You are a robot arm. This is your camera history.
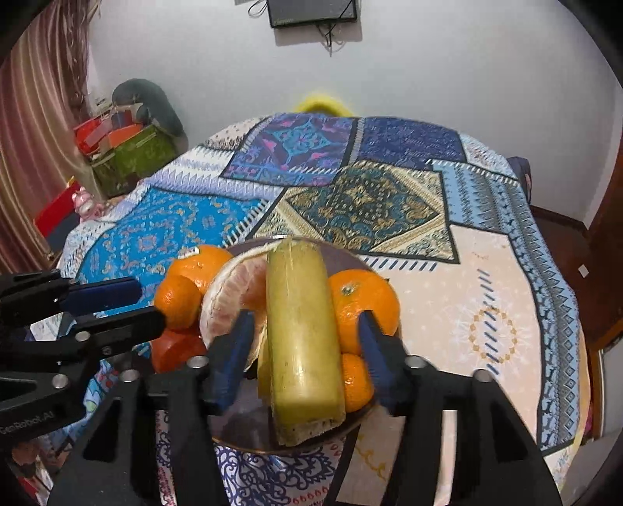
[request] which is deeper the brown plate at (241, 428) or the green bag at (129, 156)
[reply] the green bag
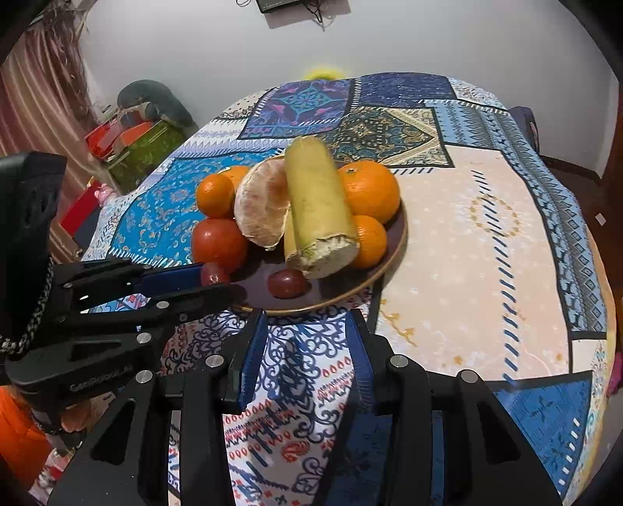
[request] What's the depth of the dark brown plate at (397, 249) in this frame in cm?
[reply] 16.0 centimetres
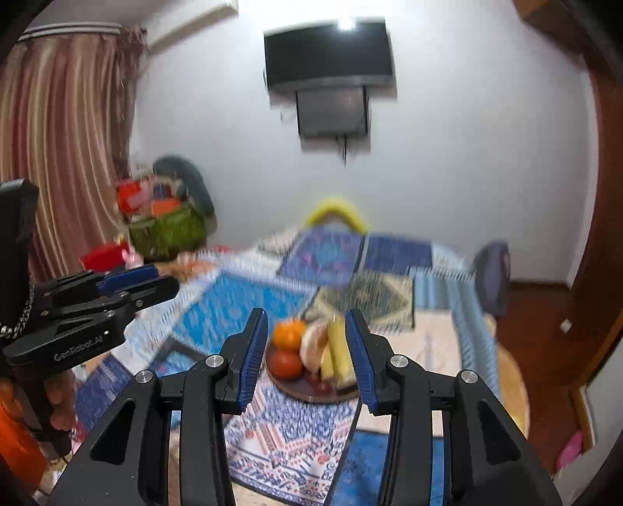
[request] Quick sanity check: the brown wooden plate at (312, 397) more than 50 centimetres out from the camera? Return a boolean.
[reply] false
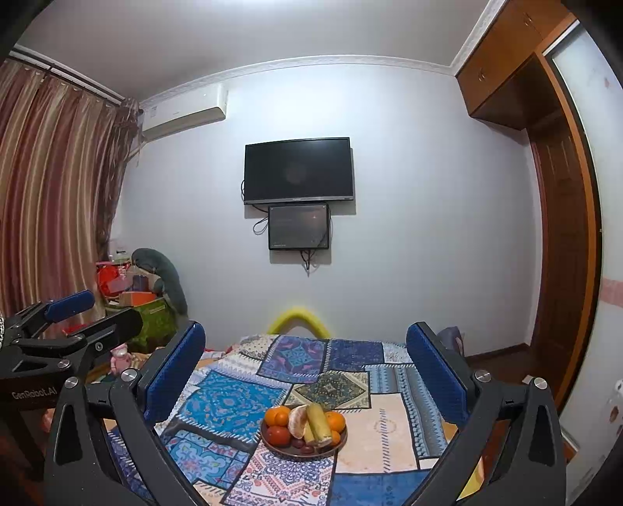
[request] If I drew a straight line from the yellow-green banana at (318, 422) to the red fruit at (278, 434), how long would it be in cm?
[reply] 8.5 centimetres
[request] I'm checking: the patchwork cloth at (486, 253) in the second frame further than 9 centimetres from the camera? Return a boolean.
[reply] true
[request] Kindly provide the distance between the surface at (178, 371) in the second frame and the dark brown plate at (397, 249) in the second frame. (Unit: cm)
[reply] 19.4 centimetres
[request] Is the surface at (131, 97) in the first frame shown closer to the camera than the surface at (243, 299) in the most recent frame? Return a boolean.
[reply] true
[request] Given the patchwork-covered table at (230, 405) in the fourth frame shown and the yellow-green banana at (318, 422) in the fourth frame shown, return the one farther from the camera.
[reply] the patchwork-covered table
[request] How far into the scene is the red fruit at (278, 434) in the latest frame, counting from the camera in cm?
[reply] 38.6 centimetres
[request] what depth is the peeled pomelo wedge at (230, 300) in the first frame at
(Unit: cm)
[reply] 13.8 centimetres
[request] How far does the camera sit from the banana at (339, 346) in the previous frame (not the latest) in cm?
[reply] 32.4 centimetres
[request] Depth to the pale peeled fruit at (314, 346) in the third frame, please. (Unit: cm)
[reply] 34.5 centimetres
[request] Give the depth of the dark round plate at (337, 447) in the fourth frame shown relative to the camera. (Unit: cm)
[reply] 37.7 centimetres
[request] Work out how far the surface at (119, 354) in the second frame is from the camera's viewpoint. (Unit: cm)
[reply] 6.8 centimetres
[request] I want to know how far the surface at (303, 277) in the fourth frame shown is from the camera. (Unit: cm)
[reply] 160.6 centimetres
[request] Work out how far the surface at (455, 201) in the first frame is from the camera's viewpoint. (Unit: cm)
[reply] 27.5 centimetres
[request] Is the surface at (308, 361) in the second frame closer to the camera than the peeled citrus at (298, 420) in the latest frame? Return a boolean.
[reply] true
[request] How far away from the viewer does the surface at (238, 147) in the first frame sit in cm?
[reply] 40.9 centimetres
